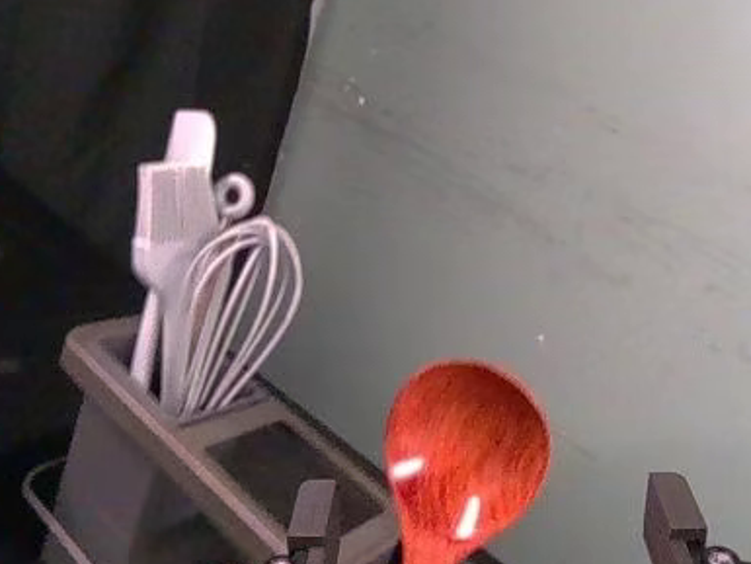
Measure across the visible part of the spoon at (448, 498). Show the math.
Real size: about 5.2 cm
Opposite edges: (395, 501), (537, 493)
Size in the image = sqrt((537 - 395)^2 + (501 - 493)^2) = 142 px
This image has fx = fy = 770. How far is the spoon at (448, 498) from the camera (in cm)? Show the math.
Distance from the camera = focal length * real size / size in the image = 770 * 5.2 / 142 = 28.2 cm
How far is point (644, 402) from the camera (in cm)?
78.5
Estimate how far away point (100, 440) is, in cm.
32.5
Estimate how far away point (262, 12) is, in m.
0.90
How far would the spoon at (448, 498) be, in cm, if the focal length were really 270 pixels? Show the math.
Distance from the camera = focal length * real size / size in the image = 270 * 5.2 / 142 = 9.9 cm
